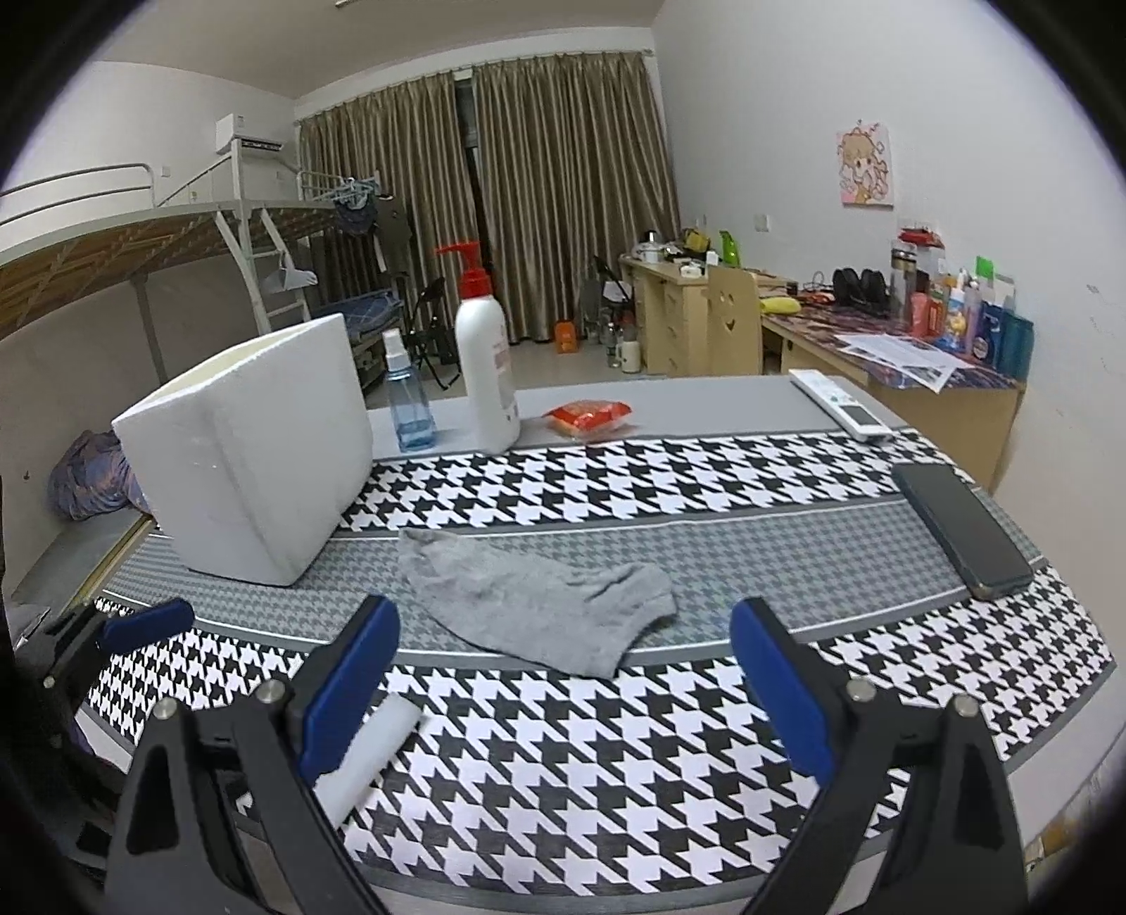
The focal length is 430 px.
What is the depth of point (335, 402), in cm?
32.8
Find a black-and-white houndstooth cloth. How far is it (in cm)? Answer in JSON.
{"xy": [654, 780], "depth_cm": 14.9}
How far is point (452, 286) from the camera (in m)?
3.502
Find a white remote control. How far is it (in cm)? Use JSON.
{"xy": [818, 386], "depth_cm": 45.1}
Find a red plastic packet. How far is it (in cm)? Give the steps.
Location: (580, 417)
Edge pixels: (549, 419), (623, 419)
Size in the image = 623 - 549 = 74 px
Actual size ≈ 7.4 cm
Distance from the camera = focal length · actual size / size in the image = 430 · 7.4 / 74 = 43.0 cm
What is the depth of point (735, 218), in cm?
208.1
